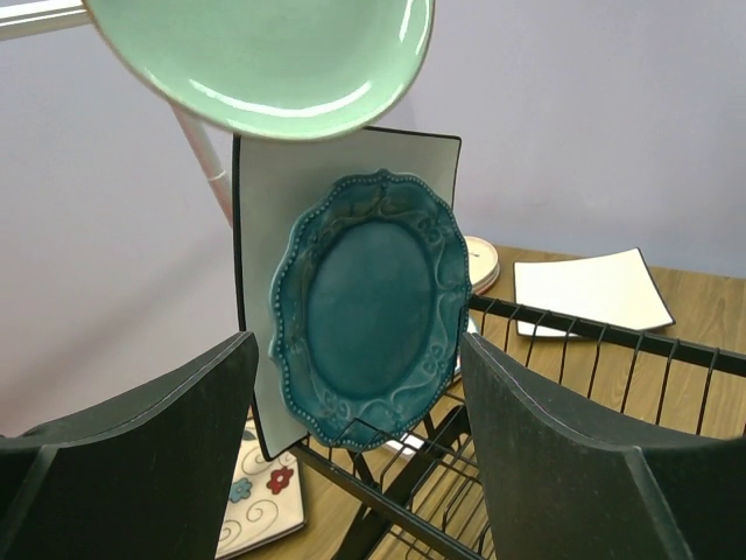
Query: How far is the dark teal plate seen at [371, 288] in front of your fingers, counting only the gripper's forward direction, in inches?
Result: 5.2 in more.
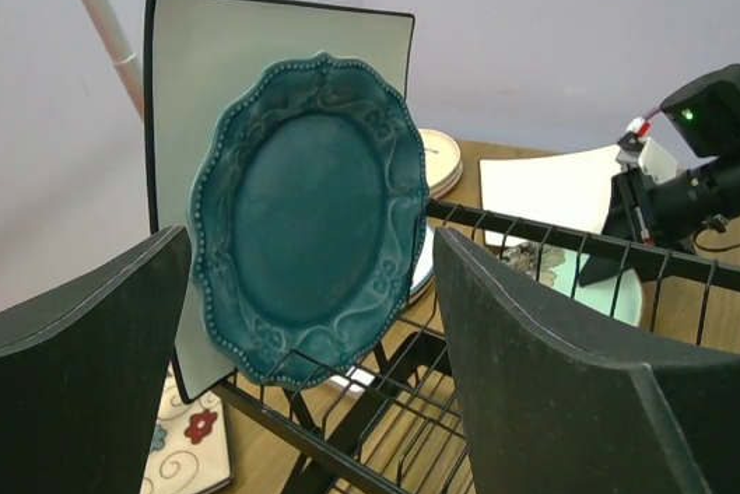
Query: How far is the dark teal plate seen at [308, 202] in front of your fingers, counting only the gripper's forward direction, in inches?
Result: 4.7 in more.
